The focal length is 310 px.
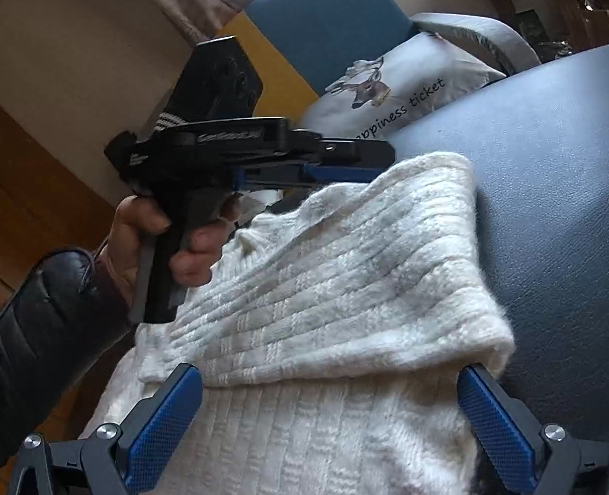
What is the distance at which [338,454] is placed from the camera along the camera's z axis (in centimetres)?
12.3

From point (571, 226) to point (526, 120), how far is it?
0.12 metres

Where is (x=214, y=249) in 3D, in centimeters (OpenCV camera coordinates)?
(-6.1, 0.1, 20.4)

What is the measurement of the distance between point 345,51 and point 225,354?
0.89m

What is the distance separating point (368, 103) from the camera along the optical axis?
66.4 cm

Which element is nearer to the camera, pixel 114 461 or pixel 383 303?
pixel 114 461

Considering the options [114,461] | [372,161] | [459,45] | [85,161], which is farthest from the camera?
[85,161]

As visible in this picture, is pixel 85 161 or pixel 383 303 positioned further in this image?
pixel 85 161

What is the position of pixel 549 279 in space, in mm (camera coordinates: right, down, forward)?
(116, 13, 112)

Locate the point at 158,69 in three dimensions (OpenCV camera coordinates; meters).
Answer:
(-0.647, -0.789, 1.074)

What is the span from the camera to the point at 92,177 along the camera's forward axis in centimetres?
143.9

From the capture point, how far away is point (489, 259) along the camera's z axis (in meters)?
0.14

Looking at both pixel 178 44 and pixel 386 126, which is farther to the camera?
pixel 178 44

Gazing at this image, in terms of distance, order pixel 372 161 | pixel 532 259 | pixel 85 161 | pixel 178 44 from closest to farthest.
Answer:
pixel 532 259 → pixel 372 161 → pixel 178 44 → pixel 85 161

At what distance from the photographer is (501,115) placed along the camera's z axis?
0.678 feet

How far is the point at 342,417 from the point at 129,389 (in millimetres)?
375

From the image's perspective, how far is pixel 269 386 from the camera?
186 millimetres

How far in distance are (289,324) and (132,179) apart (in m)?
0.15

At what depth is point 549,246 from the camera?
0.395 feet

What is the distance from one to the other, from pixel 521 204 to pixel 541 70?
7.83 inches

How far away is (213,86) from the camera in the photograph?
0.667 ft

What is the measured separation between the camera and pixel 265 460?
14.7 centimetres

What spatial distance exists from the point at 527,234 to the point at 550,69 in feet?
0.72
